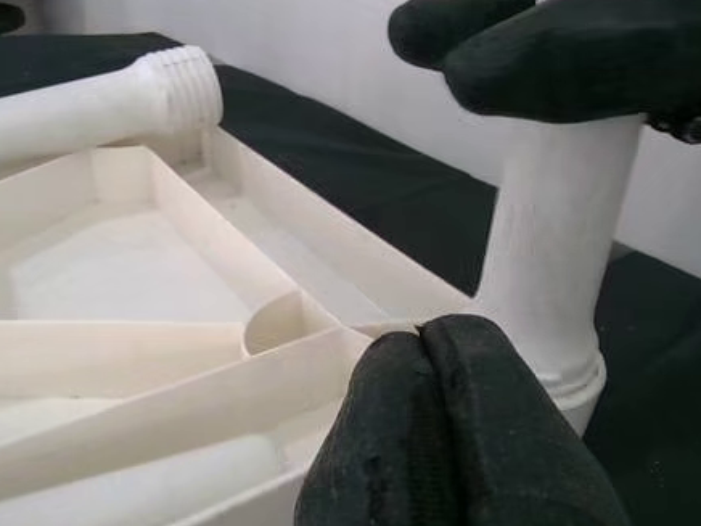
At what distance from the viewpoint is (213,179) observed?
424 mm

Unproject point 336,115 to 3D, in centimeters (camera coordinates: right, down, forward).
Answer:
(-1.2, -14.0, 63.0)

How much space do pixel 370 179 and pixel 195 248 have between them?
176 mm

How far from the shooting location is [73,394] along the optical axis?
0.807ft

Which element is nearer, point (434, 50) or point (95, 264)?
point (434, 50)

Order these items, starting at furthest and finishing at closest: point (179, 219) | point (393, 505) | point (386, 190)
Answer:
point (386, 190) → point (179, 219) → point (393, 505)

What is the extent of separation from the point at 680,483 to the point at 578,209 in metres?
0.124

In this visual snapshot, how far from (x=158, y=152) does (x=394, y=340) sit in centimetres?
35.8

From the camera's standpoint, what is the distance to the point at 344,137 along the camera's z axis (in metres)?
0.572

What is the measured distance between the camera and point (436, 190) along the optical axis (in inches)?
18.82

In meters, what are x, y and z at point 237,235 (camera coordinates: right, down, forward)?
(-0.054, -0.013, 0.318)

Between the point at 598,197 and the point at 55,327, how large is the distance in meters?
0.190

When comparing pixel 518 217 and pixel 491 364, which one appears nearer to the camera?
pixel 491 364

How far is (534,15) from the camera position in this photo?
0.482 feet

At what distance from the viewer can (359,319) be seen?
306 millimetres

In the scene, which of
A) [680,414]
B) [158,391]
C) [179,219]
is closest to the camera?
[158,391]

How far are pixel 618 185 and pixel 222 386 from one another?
138 millimetres

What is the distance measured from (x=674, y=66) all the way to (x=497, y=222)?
7.8 centimetres

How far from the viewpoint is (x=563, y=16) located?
143 millimetres

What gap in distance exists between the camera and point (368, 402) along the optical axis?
0.072 meters

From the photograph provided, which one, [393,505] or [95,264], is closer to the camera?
[393,505]

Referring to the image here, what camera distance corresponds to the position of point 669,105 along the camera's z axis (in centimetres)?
16.2

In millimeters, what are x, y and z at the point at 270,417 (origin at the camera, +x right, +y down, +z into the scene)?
(-27, 53, 227)
